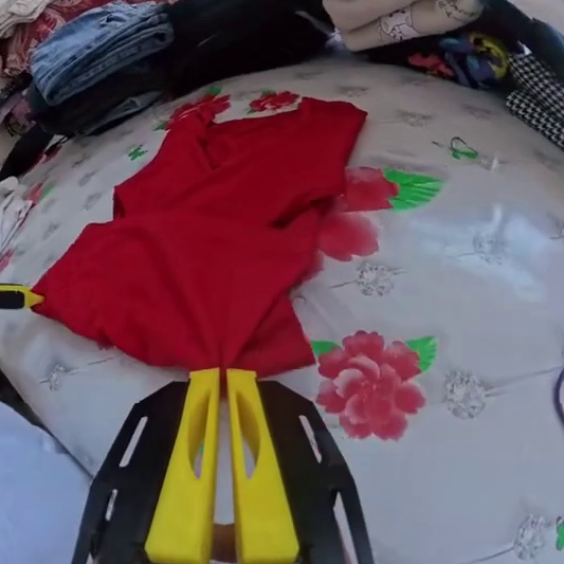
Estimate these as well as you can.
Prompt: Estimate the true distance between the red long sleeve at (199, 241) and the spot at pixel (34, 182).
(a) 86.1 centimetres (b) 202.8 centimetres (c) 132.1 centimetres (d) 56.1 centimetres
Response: a

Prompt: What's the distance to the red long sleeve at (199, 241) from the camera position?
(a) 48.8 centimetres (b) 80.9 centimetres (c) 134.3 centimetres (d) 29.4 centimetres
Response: d

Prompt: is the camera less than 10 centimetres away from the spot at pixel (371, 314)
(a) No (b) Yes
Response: a

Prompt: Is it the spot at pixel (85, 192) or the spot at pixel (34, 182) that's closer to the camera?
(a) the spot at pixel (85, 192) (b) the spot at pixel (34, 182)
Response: a

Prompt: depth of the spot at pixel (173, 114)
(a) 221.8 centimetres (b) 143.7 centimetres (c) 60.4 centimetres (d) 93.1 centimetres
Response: c

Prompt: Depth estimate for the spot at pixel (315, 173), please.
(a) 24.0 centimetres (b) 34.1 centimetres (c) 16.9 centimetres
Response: b

